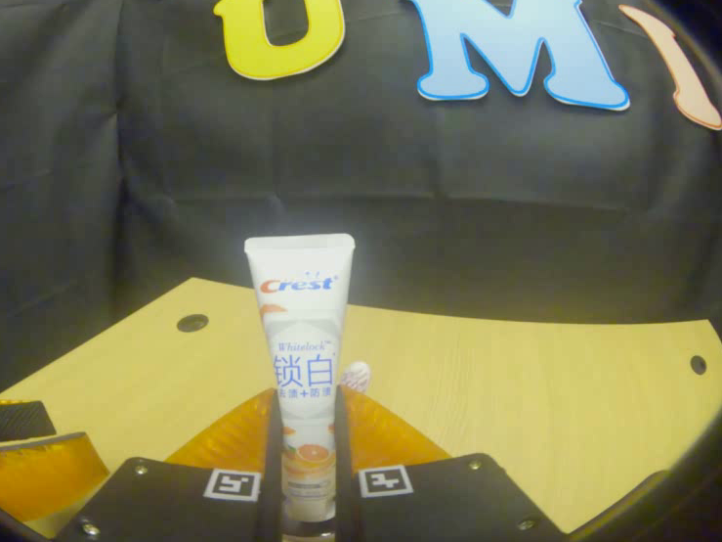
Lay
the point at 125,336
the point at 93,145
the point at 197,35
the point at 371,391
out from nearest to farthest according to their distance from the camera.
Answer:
the point at 371,391 < the point at 125,336 < the point at 197,35 < the point at 93,145

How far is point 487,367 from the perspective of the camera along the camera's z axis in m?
0.349

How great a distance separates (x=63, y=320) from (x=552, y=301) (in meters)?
1.135

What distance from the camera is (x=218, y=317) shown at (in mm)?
440

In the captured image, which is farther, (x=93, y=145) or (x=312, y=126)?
(x=93, y=145)

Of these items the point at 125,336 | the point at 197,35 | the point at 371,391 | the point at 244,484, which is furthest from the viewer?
the point at 197,35

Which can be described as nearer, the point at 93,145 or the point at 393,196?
the point at 393,196

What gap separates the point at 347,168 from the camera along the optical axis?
0.501m

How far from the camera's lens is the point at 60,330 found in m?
0.542

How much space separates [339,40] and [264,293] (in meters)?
0.548

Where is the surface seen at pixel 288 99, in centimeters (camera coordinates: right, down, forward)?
(-11.7, -35.1, 47.6)

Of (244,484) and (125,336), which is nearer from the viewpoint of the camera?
(244,484)

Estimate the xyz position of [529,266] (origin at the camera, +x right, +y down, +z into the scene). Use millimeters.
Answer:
(276, -4, 457)

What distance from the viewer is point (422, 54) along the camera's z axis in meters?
0.382

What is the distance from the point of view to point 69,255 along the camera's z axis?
1.851 ft

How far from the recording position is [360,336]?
1.364 feet

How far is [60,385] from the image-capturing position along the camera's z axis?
0.794 ft

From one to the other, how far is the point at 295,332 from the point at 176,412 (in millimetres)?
277

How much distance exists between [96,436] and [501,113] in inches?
28.03

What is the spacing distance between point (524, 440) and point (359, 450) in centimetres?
26.2

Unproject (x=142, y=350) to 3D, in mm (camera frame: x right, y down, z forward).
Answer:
(-298, 134, 347)

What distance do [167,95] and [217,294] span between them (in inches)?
22.55

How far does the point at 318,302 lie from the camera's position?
4.12 inches
